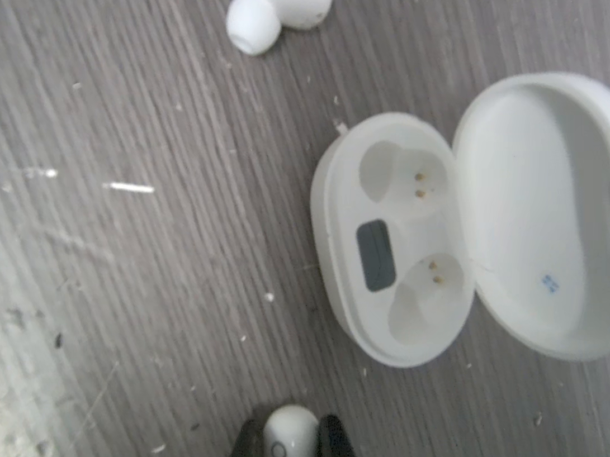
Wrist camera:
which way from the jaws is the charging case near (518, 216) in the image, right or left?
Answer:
right
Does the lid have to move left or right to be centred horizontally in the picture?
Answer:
left
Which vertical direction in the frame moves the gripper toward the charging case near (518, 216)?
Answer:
up
